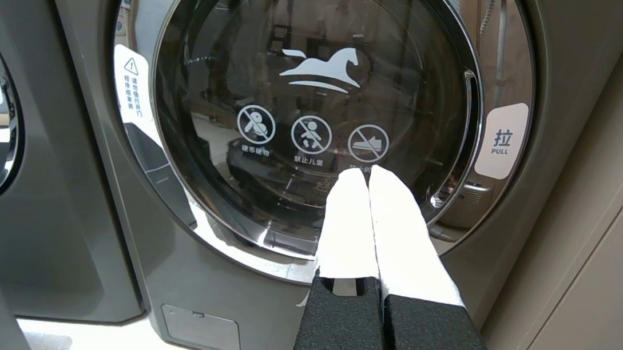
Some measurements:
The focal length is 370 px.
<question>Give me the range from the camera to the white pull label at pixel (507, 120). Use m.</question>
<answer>roughly 0.444 meters</answer>
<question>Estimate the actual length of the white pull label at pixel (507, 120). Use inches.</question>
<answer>roughly 3.7 inches</answer>
